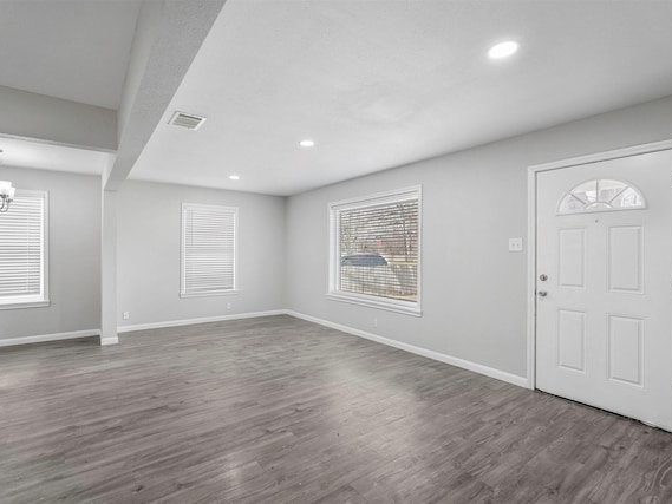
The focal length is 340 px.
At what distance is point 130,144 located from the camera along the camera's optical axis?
295 centimetres

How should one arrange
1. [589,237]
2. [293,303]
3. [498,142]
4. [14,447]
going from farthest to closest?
[293,303] → [498,142] → [589,237] → [14,447]

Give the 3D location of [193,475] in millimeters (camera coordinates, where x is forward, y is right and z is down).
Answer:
(2071, -882, 1372)

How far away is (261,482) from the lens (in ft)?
6.66

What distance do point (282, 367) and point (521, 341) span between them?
262 cm

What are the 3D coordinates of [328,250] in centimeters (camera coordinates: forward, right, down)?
(635, -14, -2)

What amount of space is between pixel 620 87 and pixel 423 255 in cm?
257

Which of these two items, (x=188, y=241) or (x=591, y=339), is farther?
(x=188, y=241)

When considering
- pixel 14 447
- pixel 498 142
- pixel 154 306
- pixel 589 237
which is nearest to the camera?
pixel 14 447

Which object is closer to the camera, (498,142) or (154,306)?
(498,142)

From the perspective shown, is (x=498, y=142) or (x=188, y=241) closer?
(x=498, y=142)

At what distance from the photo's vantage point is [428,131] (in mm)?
3492

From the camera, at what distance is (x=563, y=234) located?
11.0ft

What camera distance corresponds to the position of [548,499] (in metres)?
1.97

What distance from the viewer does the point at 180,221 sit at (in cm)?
621

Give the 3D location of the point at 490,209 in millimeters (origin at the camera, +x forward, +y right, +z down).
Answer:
(3910, 1712, -474)

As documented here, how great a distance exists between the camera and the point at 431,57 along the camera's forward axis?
2170 millimetres

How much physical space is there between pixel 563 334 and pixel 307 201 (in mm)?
4803

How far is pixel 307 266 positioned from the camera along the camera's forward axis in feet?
22.7

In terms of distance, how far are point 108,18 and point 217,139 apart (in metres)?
1.70

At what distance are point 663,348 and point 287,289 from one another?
596cm

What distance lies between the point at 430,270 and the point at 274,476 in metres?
3.17

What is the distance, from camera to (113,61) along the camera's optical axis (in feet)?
7.90
